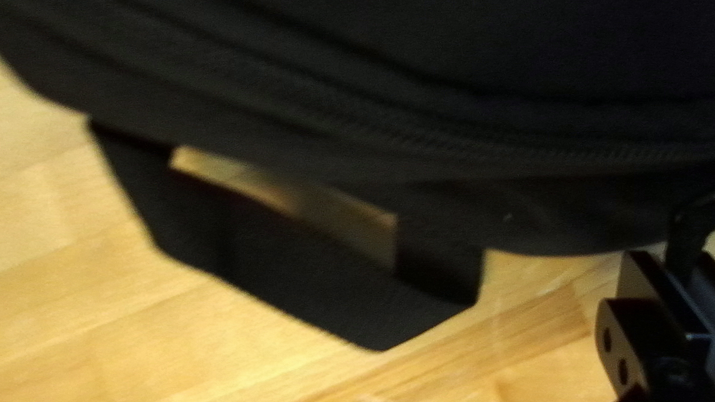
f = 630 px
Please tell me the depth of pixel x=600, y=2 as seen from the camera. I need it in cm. around 11cm
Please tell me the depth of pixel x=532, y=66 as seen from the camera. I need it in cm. around 11cm
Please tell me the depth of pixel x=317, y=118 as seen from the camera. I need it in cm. around 11cm
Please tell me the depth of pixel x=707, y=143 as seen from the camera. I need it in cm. around 12cm
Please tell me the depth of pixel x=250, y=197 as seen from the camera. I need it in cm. around 19cm
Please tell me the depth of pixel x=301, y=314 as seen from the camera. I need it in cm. around 18cm
